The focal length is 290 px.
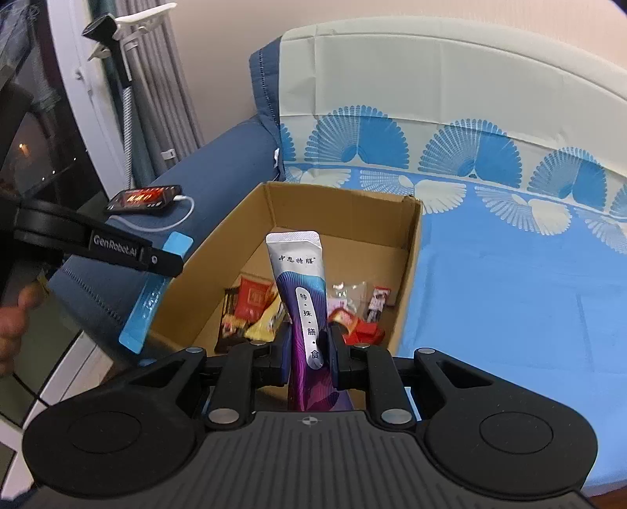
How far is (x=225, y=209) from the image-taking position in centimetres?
53.5

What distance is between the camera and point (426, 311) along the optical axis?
1.350 ft

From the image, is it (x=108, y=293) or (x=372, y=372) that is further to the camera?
(x=108, y=293)

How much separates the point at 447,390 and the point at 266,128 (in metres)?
0.756

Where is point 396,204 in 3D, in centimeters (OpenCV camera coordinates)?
(12.9, -8.6, 42.4)

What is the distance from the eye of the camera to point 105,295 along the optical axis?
0.330 metres

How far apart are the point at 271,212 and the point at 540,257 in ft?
1.731

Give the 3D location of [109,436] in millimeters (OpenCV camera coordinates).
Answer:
(-41, 36, 41)

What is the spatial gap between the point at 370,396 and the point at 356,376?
25mm

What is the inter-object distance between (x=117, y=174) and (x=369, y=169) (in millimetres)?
959

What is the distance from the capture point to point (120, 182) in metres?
0.969

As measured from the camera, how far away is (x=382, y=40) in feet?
1.685

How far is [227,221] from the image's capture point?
428mm

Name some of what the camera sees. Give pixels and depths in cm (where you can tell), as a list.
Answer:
- purple-and-silver sachet (303, 298): 15.1 cm
- patterned blue sheet (528, 293): 39.0 cm
- open cardboard box (407, 267)
- window (58, 137)

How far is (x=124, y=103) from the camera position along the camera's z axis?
0.616 m

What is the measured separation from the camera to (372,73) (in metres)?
0.565

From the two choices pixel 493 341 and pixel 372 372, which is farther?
pixel 493 341

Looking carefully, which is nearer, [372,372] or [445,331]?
[372,372]
